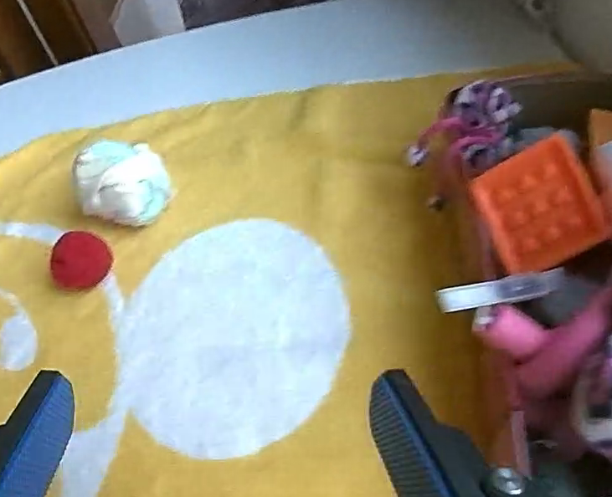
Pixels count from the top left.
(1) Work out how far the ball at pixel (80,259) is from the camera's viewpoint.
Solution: 29.5 cm.
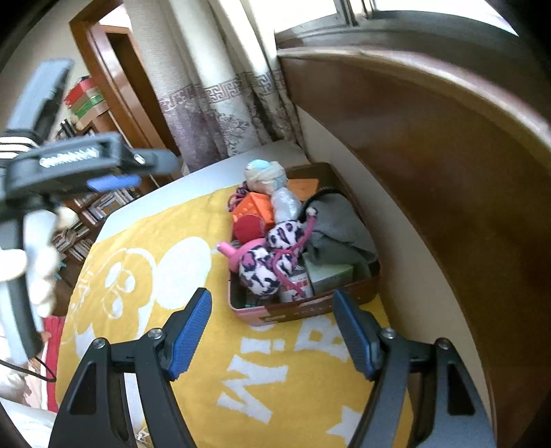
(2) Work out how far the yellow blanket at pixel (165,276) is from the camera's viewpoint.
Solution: 36.5 cm.
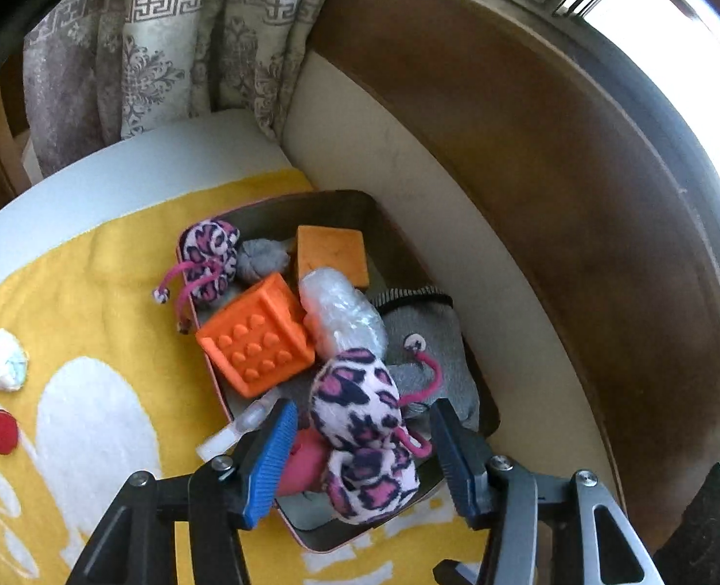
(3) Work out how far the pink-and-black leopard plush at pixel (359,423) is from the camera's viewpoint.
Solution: 11.5 cm.
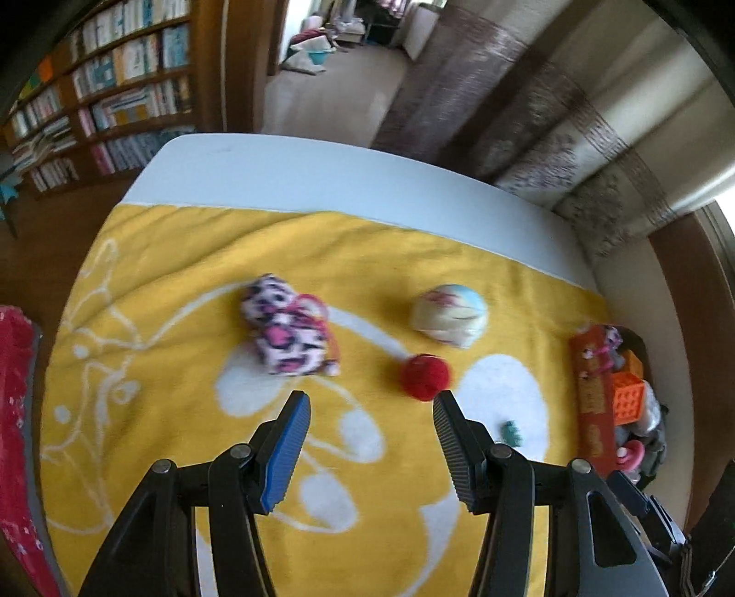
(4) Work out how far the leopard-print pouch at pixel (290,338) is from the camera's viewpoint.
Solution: 18.9 cm.
